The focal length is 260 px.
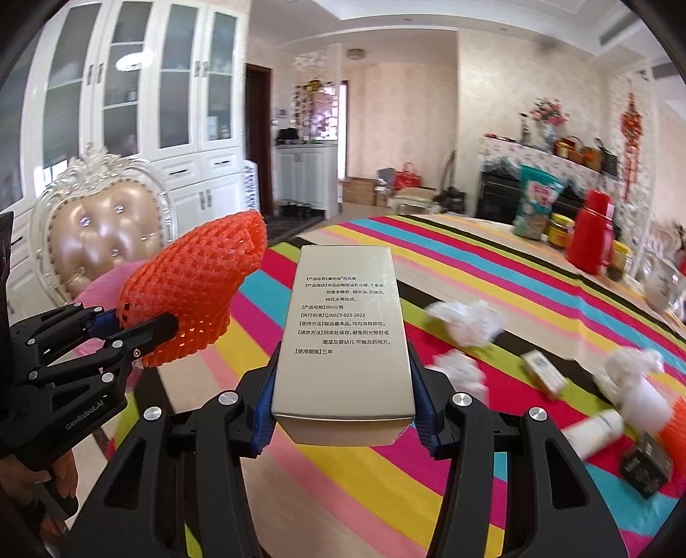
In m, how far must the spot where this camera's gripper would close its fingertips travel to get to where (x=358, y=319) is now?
0.029

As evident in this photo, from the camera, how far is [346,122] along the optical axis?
151.37 inches

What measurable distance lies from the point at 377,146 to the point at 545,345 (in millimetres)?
4210

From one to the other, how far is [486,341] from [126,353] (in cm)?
34.5

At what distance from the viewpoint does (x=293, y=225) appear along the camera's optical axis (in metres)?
3.071

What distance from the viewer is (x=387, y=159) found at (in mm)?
3857

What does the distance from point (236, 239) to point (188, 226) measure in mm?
1720

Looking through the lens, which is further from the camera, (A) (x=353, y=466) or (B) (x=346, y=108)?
(B) (x=346, y=108)

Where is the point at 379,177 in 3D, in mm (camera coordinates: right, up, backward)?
(546, 1697, -3972)

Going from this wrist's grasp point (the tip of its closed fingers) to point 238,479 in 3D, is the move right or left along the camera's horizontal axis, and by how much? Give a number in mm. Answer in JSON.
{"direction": "left", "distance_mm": 27}

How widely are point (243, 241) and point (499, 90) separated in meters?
2.950

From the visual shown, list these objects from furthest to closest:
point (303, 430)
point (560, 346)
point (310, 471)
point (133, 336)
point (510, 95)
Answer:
1. point (510, 95)
2. point (560, 346)
3. point (310, 471)
4. point (133, 336)
5. point (303, 430)

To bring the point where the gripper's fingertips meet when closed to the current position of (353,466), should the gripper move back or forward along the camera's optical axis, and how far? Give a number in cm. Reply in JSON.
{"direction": "forward", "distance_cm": 5.0}

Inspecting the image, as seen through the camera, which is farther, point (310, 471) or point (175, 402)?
point (175, 402)

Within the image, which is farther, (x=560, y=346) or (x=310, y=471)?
(x=560, y=346)

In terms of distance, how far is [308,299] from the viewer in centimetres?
11.8

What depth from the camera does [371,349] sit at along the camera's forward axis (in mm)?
99

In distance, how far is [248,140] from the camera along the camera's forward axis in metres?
2.805

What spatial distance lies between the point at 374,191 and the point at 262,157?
5.849ft

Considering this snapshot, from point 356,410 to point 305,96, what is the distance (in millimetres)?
3853

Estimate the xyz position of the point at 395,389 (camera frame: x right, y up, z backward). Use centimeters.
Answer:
(1.8, -3.8, -8.7)

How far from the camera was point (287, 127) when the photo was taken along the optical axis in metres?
3.145

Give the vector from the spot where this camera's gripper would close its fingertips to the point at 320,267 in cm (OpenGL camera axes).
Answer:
(-1.4, 4.5, -0.5)

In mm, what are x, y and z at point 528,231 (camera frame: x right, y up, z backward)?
(586, 167, -687)

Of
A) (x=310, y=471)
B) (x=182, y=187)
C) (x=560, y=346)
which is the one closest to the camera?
(x=310, y=471)

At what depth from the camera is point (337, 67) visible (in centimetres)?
256.2

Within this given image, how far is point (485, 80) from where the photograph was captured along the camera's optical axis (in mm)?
1776
